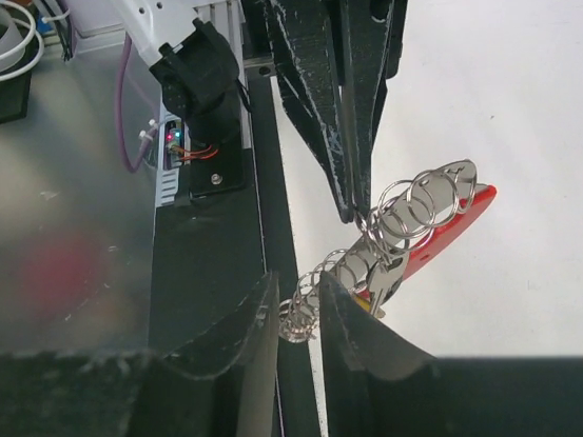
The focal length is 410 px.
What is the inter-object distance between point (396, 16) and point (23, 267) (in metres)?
0.505

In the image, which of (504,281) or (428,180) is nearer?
(428,180)

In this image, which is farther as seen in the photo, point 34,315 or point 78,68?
point 78,68

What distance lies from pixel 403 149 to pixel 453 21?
0.268 meters

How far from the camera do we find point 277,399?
0.379m

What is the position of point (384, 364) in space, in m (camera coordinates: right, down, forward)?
(0.016, 0.026, 0.071)

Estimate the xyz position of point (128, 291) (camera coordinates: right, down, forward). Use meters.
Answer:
(-0.182, 0.081, 0.459)

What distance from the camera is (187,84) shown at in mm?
439

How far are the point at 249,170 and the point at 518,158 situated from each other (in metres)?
0.325

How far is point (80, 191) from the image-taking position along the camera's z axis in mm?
549

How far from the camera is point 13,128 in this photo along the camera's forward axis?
63.0cm

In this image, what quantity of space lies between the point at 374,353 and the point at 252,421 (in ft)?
0.085

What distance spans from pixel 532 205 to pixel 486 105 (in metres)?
0.158

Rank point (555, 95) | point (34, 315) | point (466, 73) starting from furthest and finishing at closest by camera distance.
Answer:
point (466, 73) → point (555, 95) → point (34, 315)

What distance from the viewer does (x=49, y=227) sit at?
0.522 metres

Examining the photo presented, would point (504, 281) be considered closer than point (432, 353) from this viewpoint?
No

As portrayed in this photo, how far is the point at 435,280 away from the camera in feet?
1.363

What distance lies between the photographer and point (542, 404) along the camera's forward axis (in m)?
0.030

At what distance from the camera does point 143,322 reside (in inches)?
17.14

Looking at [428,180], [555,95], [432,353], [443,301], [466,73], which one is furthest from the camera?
[466,73]

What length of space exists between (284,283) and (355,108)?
0.302 m

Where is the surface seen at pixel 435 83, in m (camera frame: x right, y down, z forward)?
(0.198, -0.184, 0.563)

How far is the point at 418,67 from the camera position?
1.916ft
